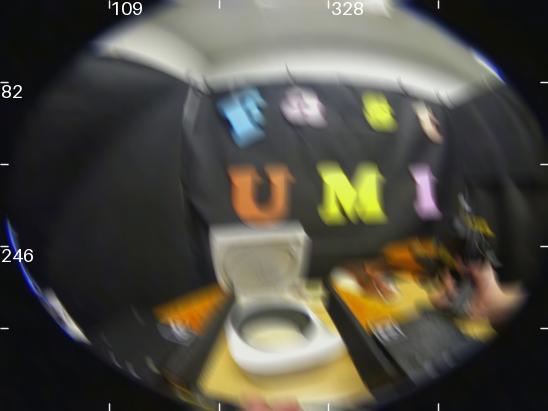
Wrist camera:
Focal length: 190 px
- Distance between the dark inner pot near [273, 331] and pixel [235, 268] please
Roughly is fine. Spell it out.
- Twenty-five centimetres.
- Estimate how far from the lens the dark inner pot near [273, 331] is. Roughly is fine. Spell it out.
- Forty centimetres.
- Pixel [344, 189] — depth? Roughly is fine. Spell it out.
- Eighty-seven centimetres.
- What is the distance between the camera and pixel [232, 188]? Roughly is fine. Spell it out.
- Ninety-two centimetres.
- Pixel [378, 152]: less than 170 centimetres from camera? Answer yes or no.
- Yes.
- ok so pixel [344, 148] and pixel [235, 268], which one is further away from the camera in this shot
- Pixel [344, 148].
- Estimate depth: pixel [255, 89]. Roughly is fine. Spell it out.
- Eighty-nine centimetres.
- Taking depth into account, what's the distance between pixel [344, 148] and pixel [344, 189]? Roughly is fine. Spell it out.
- Twenty-four centimetres.
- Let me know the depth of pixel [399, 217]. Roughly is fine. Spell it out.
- Seventy-nine centimetres.
